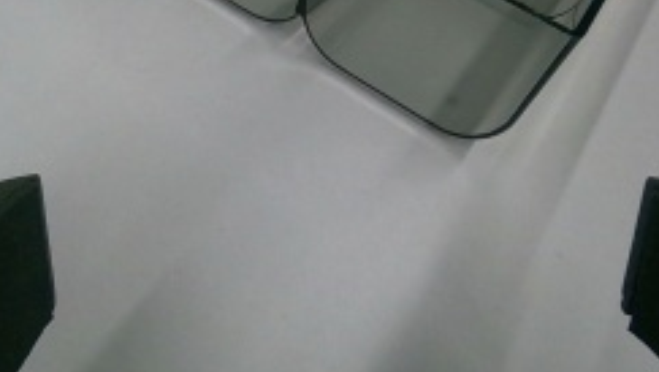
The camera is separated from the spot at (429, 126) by 6.4in.
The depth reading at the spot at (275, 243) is 5.3in.
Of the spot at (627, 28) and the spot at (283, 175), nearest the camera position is the spot at (283, 175).
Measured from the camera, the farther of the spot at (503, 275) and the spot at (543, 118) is the spot at (543, 118).
